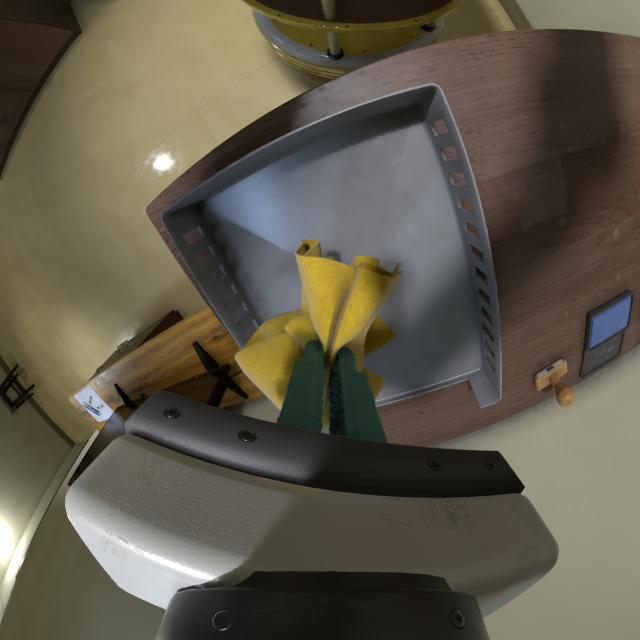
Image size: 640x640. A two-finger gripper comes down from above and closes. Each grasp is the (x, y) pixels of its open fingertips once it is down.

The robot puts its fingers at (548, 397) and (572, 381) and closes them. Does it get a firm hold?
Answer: Yes

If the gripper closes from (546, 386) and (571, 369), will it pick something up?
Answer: No

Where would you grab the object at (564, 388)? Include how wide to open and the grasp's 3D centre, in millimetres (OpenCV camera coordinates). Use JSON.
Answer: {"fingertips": [[548, 394], [570, 384]], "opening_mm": 44, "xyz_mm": [356, 103, 300]}

